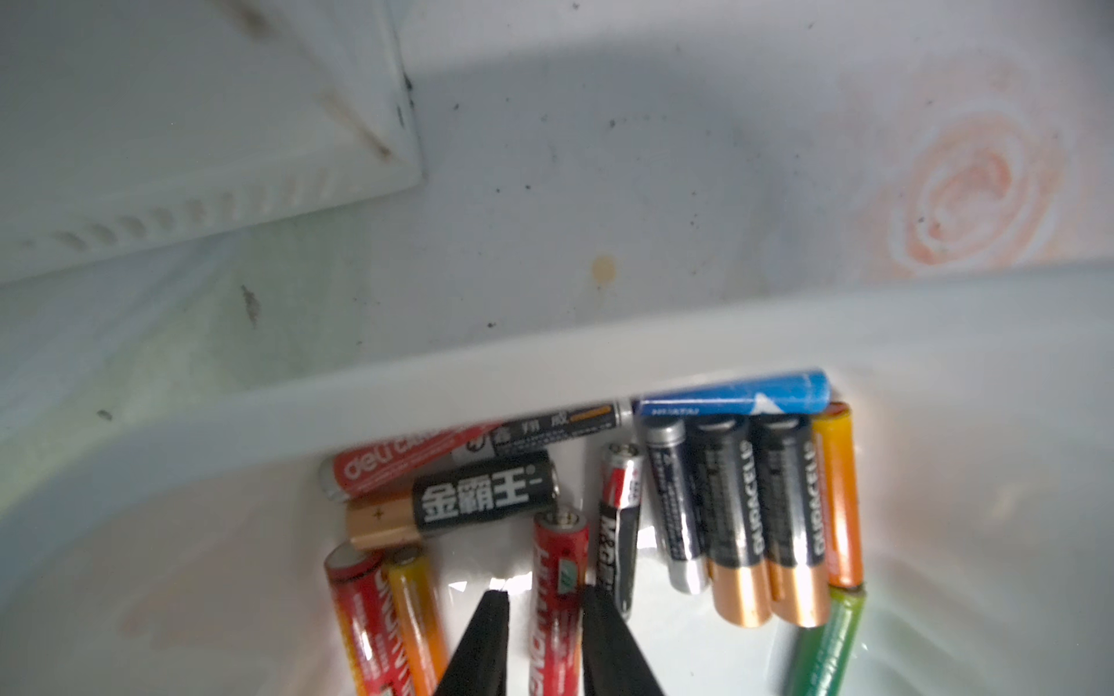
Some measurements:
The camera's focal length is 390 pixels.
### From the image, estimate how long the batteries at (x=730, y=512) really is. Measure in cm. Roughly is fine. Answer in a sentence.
The longest measurement of the batteries at (x=730, y=512) is around 5 centimeters.

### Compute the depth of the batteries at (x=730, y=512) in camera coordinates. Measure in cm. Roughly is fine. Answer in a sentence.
The batteries at (x=730, y=512) has a depth from the camera of 9 centimeters.

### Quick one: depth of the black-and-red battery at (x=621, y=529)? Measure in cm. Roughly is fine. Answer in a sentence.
The range from the camera to the black-and-red battery at (x=621, y=529) is 9 centimeters.

